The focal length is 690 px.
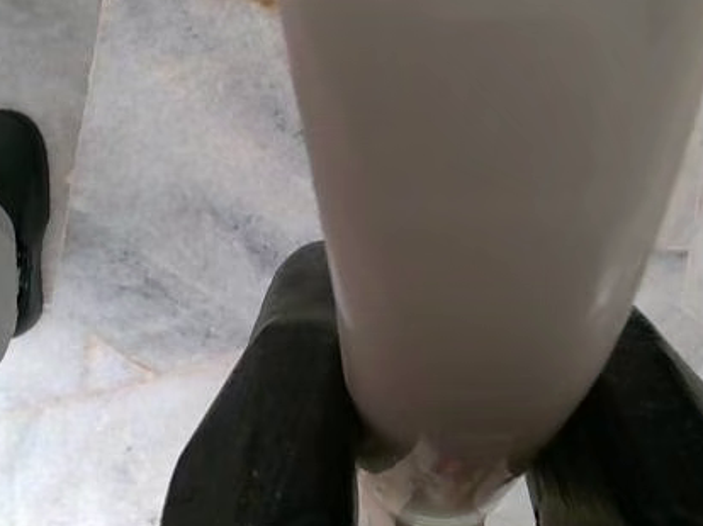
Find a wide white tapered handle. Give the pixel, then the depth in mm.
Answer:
(501, 119), 68 mm

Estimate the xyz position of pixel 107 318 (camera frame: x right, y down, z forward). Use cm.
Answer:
(-22.9, 5.2, 64.1)

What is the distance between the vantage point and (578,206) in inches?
2.80

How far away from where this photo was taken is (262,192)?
64.5 cm

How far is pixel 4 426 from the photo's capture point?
2.117 feet

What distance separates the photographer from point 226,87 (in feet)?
2.006

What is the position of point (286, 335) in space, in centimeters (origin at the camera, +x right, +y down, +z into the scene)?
(-0.6, 0.7, 6.7)

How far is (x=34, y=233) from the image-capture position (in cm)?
59.0

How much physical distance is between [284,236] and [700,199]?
485 millimetres

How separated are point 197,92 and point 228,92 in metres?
0.027

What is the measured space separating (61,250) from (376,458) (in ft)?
1.982

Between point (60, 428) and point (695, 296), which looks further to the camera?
point (695, 296)

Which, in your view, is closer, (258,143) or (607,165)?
(607,165)

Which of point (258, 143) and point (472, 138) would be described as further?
point (258, 143)

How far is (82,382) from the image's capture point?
651mm

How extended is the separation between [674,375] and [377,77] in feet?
0.132

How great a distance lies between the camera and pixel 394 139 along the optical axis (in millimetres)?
69

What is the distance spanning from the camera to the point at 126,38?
22.96 inches
